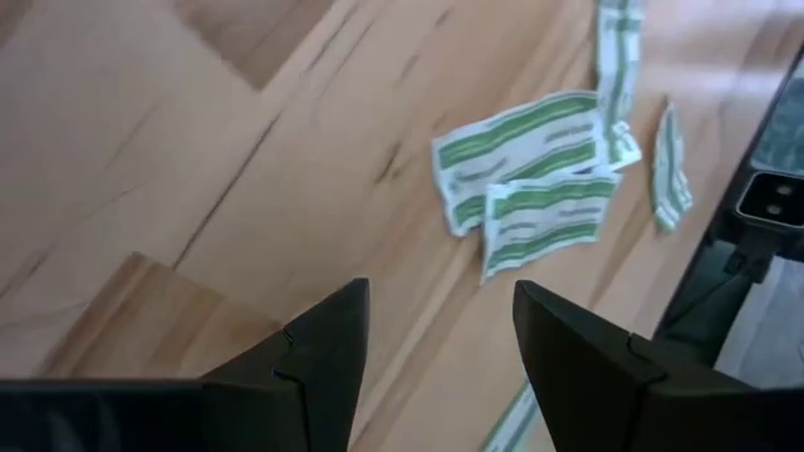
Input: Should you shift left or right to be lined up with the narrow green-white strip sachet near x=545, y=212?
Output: right
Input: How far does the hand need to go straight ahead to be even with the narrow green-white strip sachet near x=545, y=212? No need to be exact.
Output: 0.05 m
